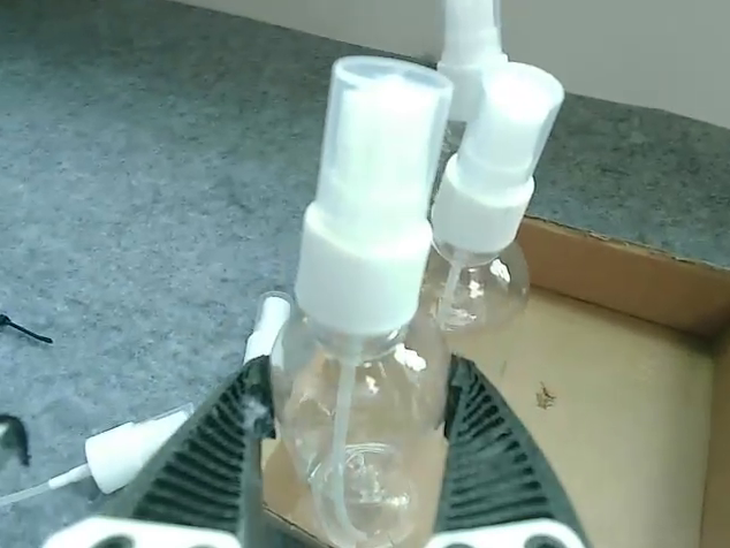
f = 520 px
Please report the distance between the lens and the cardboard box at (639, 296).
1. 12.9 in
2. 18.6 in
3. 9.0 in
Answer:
3
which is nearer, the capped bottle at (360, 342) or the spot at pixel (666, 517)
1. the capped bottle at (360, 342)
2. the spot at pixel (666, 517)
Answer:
1
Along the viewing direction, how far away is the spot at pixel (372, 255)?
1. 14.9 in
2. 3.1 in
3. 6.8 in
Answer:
2
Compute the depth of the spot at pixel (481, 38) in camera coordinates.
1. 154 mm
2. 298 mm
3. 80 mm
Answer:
1
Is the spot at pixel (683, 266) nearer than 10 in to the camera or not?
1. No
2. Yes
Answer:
2
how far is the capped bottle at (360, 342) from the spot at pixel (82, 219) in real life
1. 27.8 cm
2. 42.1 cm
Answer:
1
